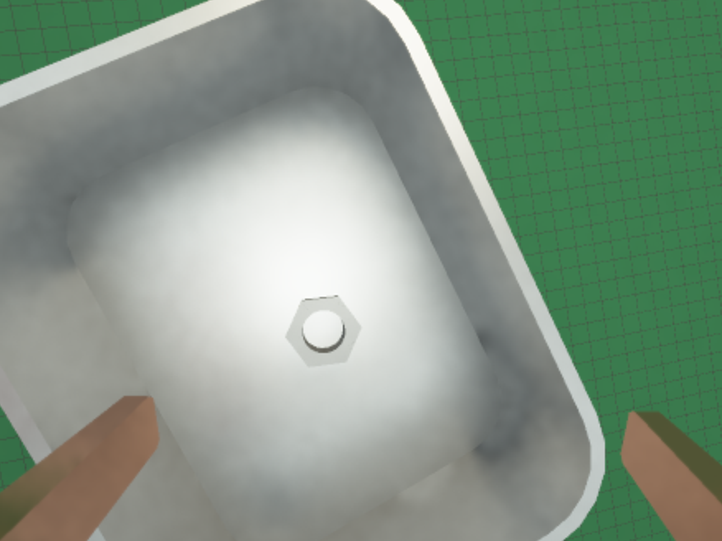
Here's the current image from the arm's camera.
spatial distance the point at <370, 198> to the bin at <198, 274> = 9cm
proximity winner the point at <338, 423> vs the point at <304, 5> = the point at <304, 5>
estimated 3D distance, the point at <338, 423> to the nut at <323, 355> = 4cm
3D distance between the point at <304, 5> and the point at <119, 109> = 8cm
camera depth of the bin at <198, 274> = 23cm
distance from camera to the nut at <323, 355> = 22cm
